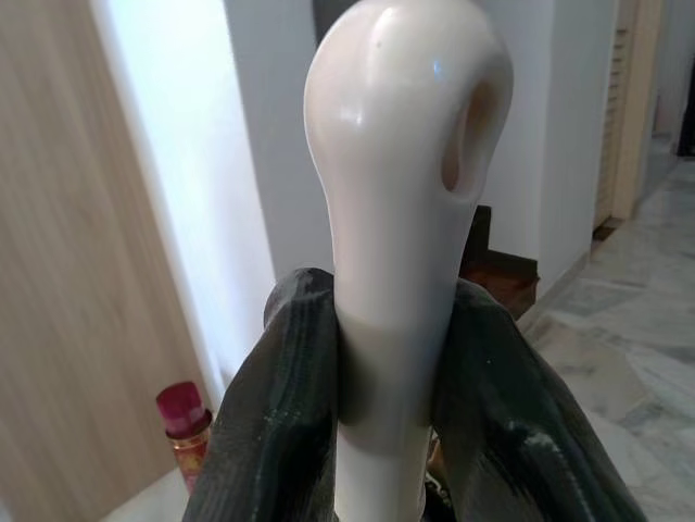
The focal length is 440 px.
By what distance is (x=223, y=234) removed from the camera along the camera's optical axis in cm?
76.7

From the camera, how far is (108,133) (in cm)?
86.8

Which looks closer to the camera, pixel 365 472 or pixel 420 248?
pixel 420 248

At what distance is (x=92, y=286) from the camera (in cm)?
91.2

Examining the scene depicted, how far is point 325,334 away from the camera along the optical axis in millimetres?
64

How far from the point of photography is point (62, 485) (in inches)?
37.91

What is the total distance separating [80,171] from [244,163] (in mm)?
434

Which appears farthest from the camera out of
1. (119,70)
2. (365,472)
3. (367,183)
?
(119,70)

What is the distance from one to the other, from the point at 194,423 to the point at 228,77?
0.717 meters

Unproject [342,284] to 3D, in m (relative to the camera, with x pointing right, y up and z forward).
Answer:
(-0.002, -0.004, 0.071)

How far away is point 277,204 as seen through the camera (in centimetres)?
65.8

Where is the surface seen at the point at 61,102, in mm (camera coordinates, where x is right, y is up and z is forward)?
(-536, 283, 814)

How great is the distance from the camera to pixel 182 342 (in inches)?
43.49

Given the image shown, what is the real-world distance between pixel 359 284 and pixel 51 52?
0.977 m

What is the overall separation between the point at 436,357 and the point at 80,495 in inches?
48.62

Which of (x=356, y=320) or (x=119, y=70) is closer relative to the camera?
(x=356, y=320)

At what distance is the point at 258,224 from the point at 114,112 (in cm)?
44.6

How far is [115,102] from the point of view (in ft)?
2.832

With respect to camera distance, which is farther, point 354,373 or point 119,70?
point 119,70

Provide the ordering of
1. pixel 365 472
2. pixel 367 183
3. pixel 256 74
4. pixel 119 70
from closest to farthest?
pixel 367 183 → pixel 365 472 → pixel 256 74 → pixel 119 70

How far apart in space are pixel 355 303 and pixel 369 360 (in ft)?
0.037

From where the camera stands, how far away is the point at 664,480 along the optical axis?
969mm

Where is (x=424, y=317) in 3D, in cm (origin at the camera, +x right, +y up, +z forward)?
(1.1, -0.9, 6.9)
